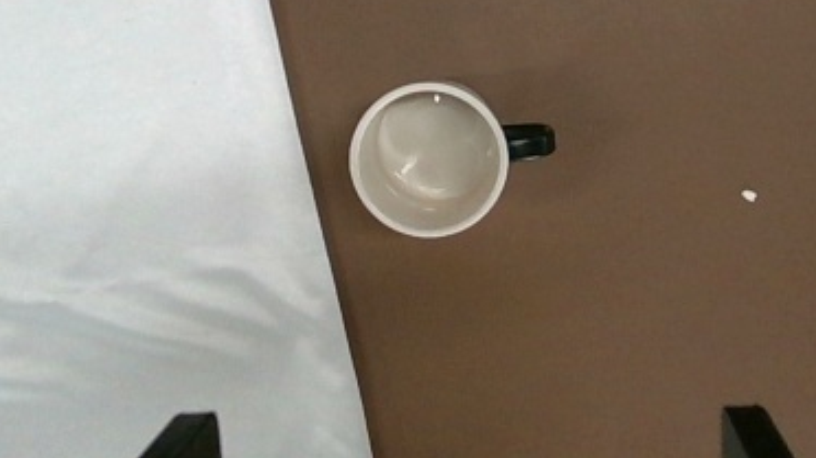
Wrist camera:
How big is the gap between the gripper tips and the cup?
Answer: approximately 436mm
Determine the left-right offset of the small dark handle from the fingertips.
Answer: 13mm right
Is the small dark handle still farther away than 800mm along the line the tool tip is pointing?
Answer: no
